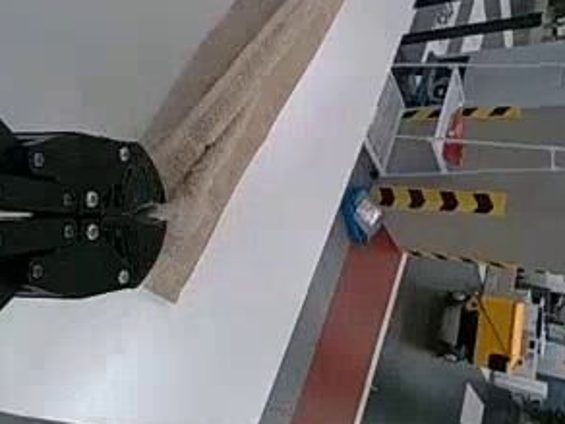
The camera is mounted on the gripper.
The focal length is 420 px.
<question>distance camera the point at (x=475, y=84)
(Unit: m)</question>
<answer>2.56 meters.</answer>
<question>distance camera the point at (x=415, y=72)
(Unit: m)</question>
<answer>2.88 meters.</answer>
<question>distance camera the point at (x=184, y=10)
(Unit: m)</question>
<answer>0.41 meters.</answer>
